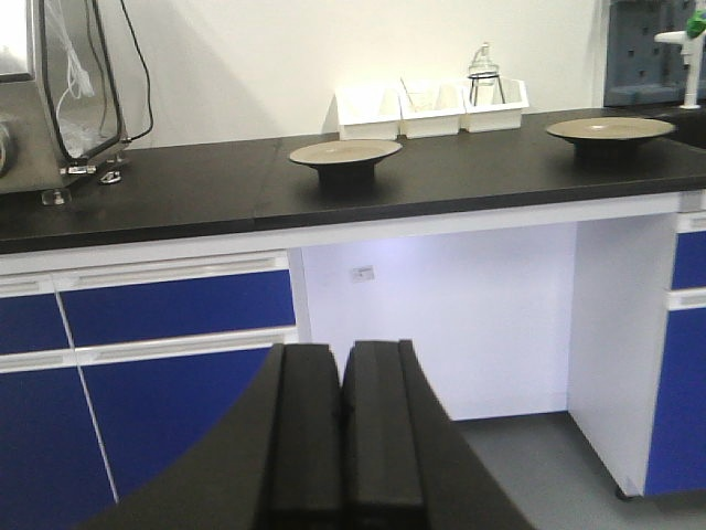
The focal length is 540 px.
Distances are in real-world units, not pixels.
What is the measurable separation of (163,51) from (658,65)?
1.361 metres

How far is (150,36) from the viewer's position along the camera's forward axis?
1.469m

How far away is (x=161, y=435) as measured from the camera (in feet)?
3.388

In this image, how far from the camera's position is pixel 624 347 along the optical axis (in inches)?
44.90

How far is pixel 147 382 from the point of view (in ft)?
3.258

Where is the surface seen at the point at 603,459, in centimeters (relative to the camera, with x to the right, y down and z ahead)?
(62.1, 51.4, 129.2)

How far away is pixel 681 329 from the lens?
3.268ft

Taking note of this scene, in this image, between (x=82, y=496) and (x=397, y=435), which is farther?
(x=82, y=496)

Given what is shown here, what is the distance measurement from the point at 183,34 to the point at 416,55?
0.636 meters

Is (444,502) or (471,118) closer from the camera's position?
(444,502)

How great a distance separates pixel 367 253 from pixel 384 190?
37.4 cm

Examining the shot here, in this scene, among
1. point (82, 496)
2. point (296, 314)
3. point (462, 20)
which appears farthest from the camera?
point (462, 20)

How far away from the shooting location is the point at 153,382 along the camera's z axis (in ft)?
3.259

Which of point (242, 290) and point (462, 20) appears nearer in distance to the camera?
point (242, 290)

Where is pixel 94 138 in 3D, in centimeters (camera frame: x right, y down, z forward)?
(-56.3, -23.7, 125.0)

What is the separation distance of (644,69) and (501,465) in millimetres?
1137

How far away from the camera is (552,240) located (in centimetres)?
131.9

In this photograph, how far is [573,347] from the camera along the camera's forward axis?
1.395 metres

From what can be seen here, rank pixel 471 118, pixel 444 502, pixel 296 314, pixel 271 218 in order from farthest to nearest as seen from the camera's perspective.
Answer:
1. pixel 471 118
2. pixel 296 314
3. pixel 271 218
4. pixel 444 502

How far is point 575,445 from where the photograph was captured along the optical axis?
1.391m

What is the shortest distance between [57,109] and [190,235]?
1.537ft

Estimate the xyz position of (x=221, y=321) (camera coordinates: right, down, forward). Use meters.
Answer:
(-0.211, 0.141, 0.959)

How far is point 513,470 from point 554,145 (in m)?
0.782
